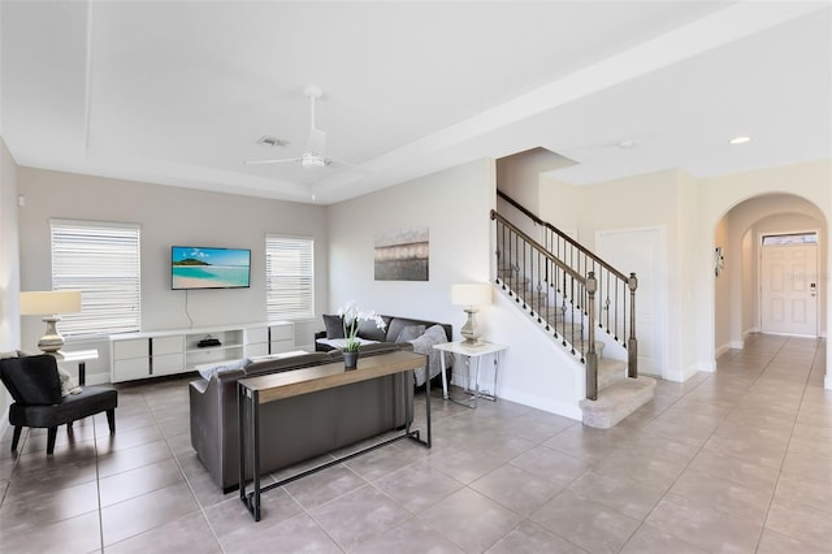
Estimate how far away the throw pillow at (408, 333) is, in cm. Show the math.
Edge pixels: (395, 341), (424, 325)
Real size ≈ 43.9 cm
Apparent size = √((424 - 395)² + (341 - 325)²) = 33 px
Focal length ≈ 400 px
Depth = focal length · real size / apparent size = 400 · 43.9 / 33 = 532.1 cm
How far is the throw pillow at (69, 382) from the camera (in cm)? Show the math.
Edge pixels: (60, 365), (65, 395)
Real size ≈ 26.0 cm
Apparent size = √((65 - 60)² + (395 - 365)²) = 30 px
Depth = focal length · real size / apparent size = 400 · 26.0 / 30 = 346.7 cm
